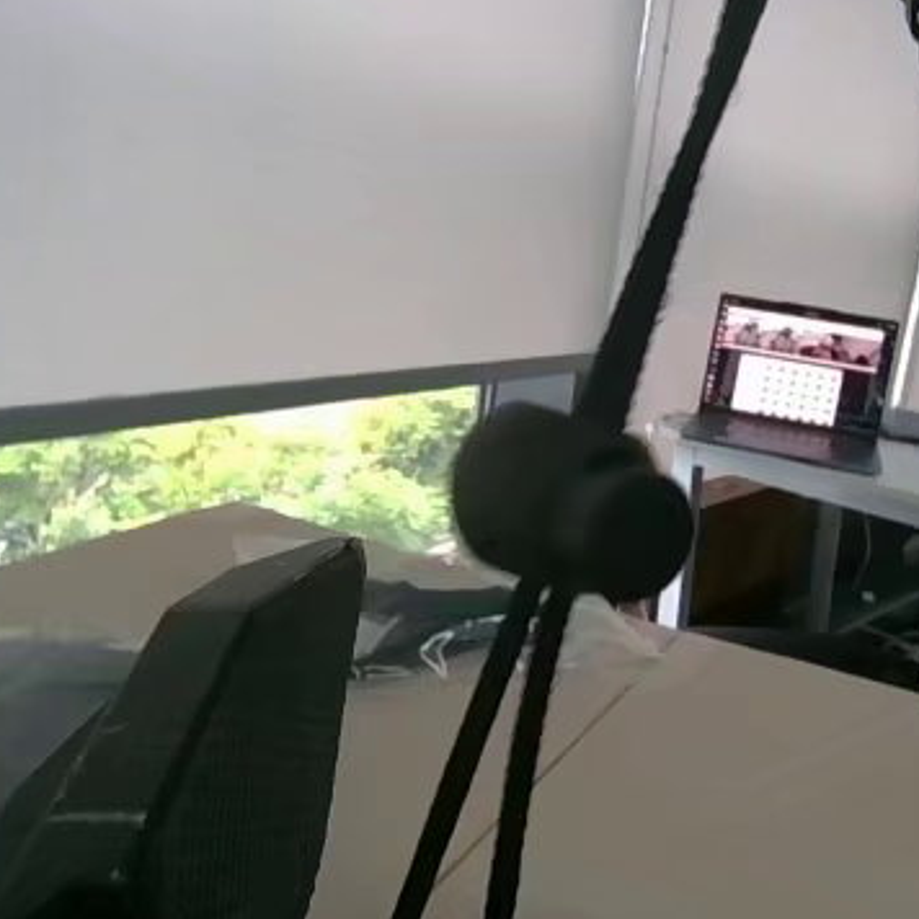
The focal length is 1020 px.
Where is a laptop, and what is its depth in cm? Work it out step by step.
Position in the image: (798, 373)
Edges: (708, 364), (883, 399)
Span in the image = sqrt((883 - 708)**2 + (399 - 364)**2) = 178 px
Actual span ~ 26.4 cm
Distance from the camera = focal length * actual span / span in the image = 1020 * 26.4 / 178 = 151.3 cm
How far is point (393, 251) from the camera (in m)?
1.027
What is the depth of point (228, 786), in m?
0.067
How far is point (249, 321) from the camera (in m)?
0.880
